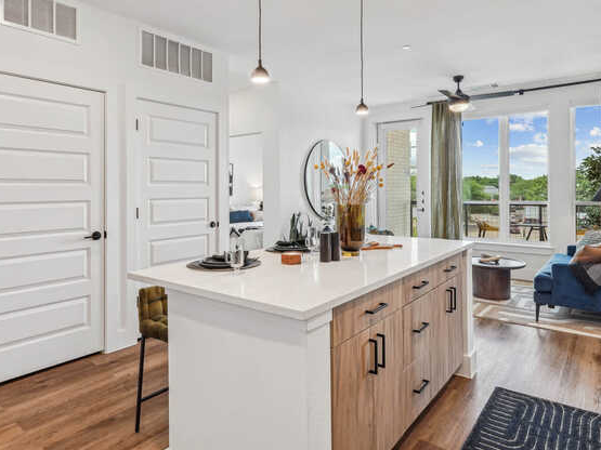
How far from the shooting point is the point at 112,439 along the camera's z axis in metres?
1.98

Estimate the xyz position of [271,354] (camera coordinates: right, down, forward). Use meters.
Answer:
(-0.10, 0.43, 1.34)

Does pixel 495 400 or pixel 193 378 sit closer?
pixel 193 378

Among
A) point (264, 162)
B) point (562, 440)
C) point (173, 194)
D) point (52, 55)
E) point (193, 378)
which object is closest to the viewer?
point (193, 378)

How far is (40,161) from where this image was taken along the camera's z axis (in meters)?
2.78

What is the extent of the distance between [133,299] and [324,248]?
2045mm

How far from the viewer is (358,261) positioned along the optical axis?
2012 millimetres

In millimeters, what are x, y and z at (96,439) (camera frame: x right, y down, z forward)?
(-988, 1043, 1982)

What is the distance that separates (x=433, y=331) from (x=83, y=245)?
99.4 inches

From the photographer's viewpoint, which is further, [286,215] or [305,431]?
[286,215]

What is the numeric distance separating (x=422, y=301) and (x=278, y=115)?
368 cm

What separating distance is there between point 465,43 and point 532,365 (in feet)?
9.57

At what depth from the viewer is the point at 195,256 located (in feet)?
12.5

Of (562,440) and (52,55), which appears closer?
(562,440)

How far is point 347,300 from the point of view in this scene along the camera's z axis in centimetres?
137

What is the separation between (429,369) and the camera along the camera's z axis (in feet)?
6.75

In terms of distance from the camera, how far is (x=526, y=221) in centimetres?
560

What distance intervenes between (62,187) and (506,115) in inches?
215

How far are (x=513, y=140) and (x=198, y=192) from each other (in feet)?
14.5

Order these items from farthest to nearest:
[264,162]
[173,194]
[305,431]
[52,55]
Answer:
[264,162] → [173,194] → [52,55] → [305,431]

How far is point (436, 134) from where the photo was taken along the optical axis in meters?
5.94

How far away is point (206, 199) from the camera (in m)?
3.89

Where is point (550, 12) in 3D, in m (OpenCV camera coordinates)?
(1.99, -1.70, 3.21)
